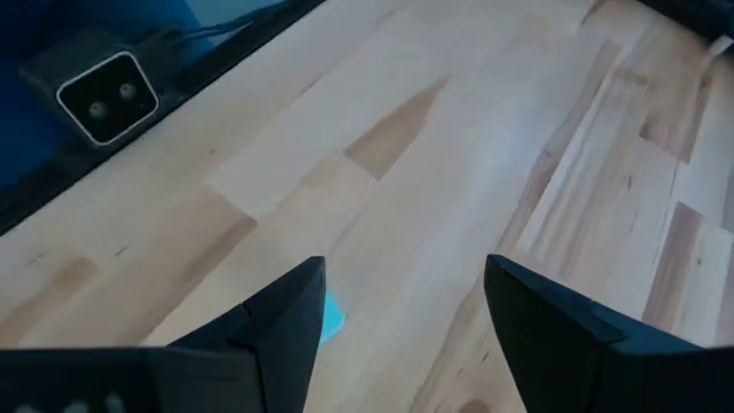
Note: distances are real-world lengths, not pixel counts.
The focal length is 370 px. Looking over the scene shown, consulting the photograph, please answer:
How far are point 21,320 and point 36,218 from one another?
0.053 meters

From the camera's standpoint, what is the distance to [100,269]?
190 mm

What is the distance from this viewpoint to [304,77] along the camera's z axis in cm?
26.7

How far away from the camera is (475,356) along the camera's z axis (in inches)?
7.92

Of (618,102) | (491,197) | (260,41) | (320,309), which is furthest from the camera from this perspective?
(618,102)

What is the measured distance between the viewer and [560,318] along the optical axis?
6.9 cm

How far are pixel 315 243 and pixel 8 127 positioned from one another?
18.5 cm

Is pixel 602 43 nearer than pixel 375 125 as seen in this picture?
No

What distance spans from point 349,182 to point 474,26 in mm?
196

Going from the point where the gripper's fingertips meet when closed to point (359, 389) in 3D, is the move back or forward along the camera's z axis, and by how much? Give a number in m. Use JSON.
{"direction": "forward", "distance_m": 0.076}

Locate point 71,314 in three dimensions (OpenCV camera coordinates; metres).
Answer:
(-0.147, 0.052, 0.179)

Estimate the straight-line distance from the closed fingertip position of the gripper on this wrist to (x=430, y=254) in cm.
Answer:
11.7

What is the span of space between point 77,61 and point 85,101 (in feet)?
0.061

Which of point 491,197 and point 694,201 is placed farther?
point 694,201

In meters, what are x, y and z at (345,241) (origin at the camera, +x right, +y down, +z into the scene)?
(-0.017, 0.020, 0.218)

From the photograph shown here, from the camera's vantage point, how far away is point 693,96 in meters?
0.327

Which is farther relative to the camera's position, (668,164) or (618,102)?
(618,102)

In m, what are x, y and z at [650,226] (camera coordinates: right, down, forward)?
(0.194, 0.013, 0.258)

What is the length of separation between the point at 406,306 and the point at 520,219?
0.098 meters

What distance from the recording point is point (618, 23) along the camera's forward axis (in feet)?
1.178

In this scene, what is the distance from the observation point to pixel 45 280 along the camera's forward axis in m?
0.183

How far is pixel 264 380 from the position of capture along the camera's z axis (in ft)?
0.204

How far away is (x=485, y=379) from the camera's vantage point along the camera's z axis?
19.7cm

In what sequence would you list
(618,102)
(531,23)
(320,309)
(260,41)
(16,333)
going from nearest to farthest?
(320,309) < (16,333) < (260,41) < (618,102) < (531,23)

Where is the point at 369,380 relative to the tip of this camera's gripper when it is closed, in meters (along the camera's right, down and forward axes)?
(-0.013, 0.069, 0.079)

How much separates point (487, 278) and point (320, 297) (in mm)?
46

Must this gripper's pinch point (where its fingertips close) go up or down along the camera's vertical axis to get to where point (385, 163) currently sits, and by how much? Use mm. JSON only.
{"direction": "up", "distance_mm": 48}
